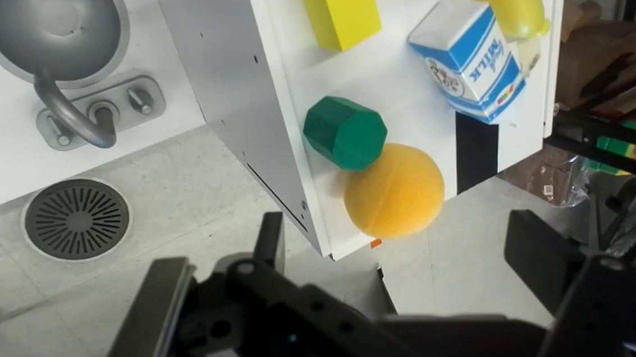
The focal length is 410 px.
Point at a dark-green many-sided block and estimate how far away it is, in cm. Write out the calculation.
Position in the image: (344, 127)
Endpoints: (306, 117), (381, 150)
Size in pixels = √((381 − 306)² + (150 − 117)²) = 82 px
Actual size ≈ 5.2 cm
Distance from the camera = focal length × actual size / size in pixels = 410 × 5.2 / 82 = 26.0 cm
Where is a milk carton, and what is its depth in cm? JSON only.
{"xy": [456, 37], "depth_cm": 24.9}
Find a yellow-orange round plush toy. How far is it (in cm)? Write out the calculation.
Position in the image: (394, 190)
Endpoints: (358, 227), (433, 161)
Size in pixels = √((433 − 358)² + (227 − 161)²) = 100 px
Actual size ≈ 6.7 cm
Distance from the camera = focal length × actual size / size in pixels = 410 × 6.7 / 100 = 27.5 cm
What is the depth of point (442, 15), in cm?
26.8
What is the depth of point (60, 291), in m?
1.034
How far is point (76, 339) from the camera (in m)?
1.110
